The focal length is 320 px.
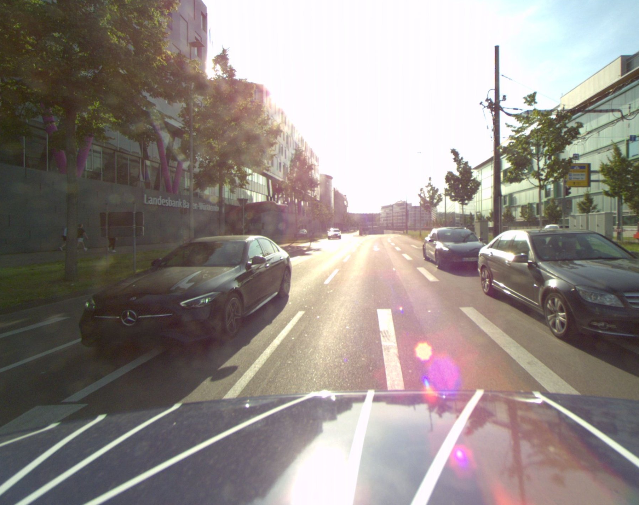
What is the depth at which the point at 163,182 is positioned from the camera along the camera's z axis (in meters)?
35.3

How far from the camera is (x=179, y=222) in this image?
35.6 meters

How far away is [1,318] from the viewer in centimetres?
764

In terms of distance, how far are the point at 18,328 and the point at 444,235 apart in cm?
1152

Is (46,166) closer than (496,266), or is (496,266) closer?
(496,266)

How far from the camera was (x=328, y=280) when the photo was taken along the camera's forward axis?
10453 mm

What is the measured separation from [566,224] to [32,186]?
37.5m

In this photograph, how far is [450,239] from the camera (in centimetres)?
1315

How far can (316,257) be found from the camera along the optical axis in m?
18.3

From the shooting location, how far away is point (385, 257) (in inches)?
656

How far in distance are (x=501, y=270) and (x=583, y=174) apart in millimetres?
31234

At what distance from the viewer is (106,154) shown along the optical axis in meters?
28.5

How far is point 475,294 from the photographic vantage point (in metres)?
7.16

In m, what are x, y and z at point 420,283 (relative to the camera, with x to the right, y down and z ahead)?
(2.95, 0.89, 8.91)

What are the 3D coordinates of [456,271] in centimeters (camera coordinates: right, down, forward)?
(484, 69, 1062)

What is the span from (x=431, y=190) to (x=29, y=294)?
29.9 meters

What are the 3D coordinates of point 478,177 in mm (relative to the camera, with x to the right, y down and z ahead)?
(11001, -5062, 20195)

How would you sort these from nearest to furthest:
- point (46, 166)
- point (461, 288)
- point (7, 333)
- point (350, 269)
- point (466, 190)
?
point (7, 333), point (461, 288), point (350, 269), point (466, 190), point (46, 166)

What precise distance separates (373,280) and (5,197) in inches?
840

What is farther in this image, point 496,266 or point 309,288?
point 309,288

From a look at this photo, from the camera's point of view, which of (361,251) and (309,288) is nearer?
(309,288)

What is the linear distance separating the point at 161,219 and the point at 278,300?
29056 millimetres

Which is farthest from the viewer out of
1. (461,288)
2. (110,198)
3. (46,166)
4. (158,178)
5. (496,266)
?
(158,178)
